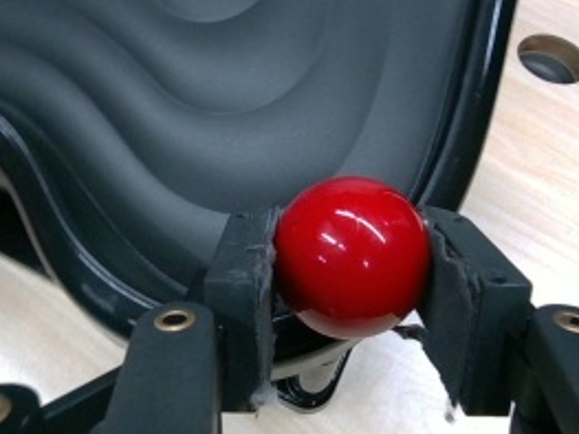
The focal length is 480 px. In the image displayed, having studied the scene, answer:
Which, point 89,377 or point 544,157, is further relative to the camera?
point 544,157

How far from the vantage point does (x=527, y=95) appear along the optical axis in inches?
12.16

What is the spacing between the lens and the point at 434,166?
0.468ft

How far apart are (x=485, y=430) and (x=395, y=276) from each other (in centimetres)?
16.2

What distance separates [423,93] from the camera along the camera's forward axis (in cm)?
15.8

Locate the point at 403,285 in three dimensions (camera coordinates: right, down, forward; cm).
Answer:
(2.1, 1.2, 8.6)

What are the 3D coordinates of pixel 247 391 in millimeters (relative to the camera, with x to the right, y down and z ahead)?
(-7, 28, 76)

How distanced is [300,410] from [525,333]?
156mm

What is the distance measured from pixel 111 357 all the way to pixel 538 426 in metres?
0.196

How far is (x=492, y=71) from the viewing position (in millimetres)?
148

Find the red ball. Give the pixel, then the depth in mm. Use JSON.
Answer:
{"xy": [351, 254], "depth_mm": 84}

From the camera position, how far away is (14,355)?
0.221 m

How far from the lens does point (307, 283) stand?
0.086m

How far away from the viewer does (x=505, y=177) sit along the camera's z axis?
276mm

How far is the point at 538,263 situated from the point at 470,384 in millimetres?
201

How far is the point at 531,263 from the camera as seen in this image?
248 millimetres

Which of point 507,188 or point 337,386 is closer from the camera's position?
point 337,386
